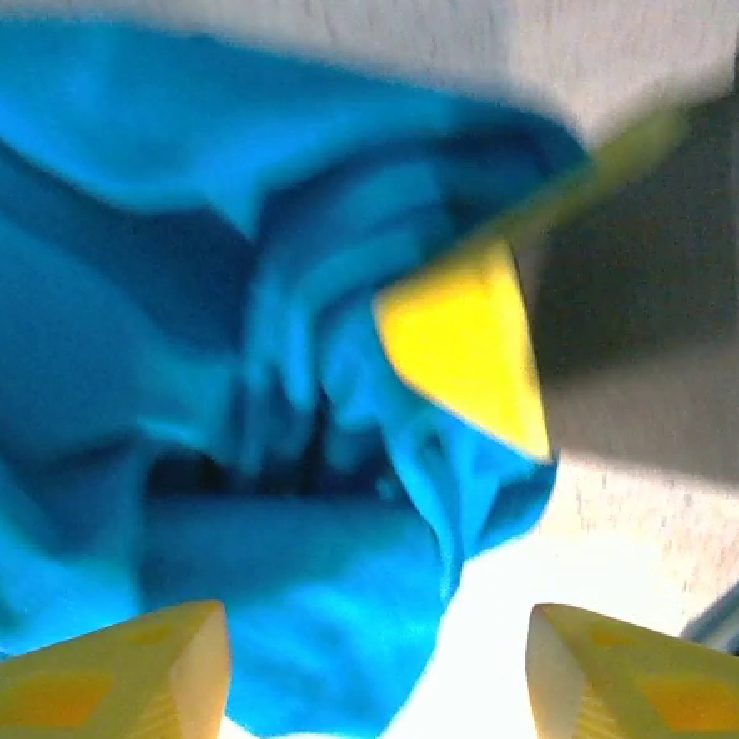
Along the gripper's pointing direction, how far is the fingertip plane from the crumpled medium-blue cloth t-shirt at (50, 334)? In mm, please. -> The along-axis distance from the fingertips to the crumpled medium-blue cloth t-shirt at (50, 334) works out to 66 mm.
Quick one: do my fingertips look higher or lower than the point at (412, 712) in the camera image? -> In the camera image, the fingertips appear higher than the point at (412, 712).
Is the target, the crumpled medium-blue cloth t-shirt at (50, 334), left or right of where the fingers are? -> To line up with the crumpled medium-blue cloth t-shirt at (50, 334), the gripper must shift left.
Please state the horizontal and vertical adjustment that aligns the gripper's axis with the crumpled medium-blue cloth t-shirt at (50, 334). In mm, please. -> Aligning the claw with the crumpled medium-blue cloth t-shirt at (50, 334) in the gripper frame takes 73 mm to the left and 20 mm up.
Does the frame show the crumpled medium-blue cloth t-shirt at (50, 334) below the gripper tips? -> No.
